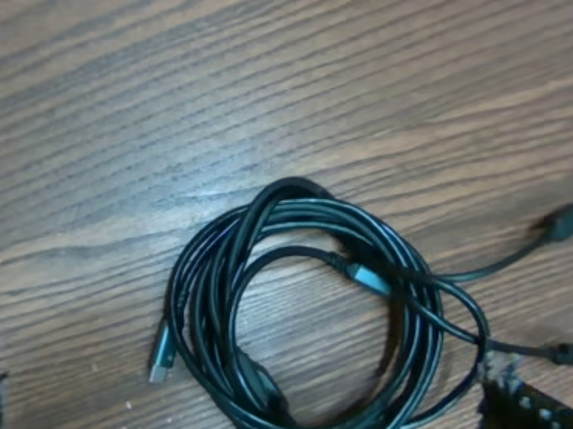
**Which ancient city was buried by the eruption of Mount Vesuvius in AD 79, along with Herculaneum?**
Pompeii

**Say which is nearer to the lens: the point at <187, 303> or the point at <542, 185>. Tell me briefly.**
The nearer one is the point at <187, 303>.

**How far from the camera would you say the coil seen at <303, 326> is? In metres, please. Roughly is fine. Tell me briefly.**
I'd say 0.25 m.

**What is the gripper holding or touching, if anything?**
The gripper can't be made out clearly, and nothing is visibly being held.

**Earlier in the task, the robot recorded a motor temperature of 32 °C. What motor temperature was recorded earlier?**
32 °C

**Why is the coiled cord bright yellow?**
It isn't yellow; it's black.

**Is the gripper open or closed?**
Can't tell from this view.

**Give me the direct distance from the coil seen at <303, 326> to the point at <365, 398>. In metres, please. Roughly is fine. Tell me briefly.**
Somewhere around 0.05 m.

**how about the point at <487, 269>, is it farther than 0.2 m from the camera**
Yes.

